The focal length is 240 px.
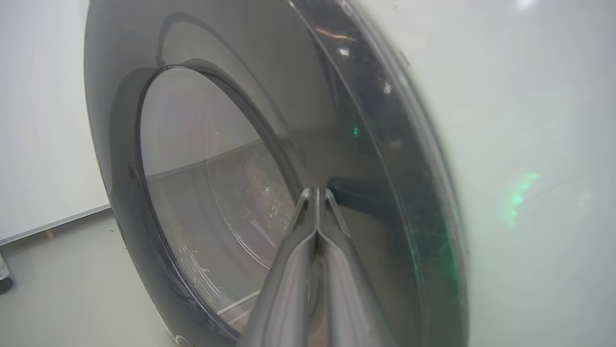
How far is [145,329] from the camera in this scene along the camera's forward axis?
0.567 metres

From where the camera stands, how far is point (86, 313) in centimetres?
58.1

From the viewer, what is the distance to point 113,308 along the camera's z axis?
23.87 inches
